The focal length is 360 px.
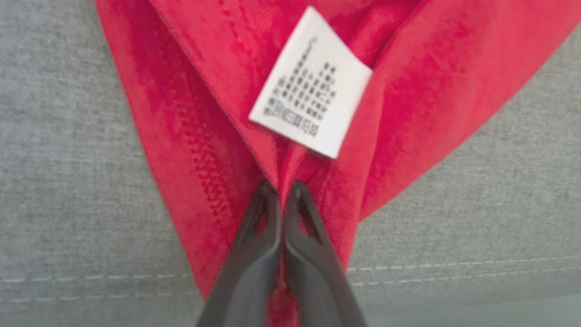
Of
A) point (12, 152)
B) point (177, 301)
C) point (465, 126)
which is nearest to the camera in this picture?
point (12, 152)

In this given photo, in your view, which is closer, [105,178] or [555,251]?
[105,178]

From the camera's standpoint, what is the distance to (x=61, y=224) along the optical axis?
3.50 inches

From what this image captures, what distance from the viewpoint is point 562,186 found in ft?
0.501

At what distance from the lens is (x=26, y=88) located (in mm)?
82

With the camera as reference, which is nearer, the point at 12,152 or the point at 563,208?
the point at 12,152

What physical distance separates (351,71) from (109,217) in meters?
0.078

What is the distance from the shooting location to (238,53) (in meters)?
0.094

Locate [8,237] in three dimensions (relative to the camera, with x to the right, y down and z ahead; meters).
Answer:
(-0.072, 0.019, 0.085)

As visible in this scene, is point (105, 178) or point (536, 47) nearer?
point (105, 178)

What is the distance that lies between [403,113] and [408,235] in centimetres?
4.4

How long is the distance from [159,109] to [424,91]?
79 millimetres

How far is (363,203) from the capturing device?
0.118 meters

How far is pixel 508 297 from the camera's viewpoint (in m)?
0.154

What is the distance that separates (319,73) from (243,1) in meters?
0.027

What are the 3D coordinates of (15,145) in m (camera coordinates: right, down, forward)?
(-0.067, -0.004, 0.082)

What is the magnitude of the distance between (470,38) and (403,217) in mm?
61

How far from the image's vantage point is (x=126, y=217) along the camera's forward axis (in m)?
0.094

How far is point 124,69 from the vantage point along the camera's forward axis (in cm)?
8.8

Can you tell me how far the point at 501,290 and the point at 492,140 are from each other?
6.5 cm

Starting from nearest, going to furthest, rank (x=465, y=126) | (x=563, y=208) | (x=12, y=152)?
(x=12, y=152), (x=465, y=126), (x=563, y=208)

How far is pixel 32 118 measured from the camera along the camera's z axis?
0.083 meters

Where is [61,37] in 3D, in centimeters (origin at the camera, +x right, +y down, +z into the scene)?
(-5.6, -3.1, 8.4)
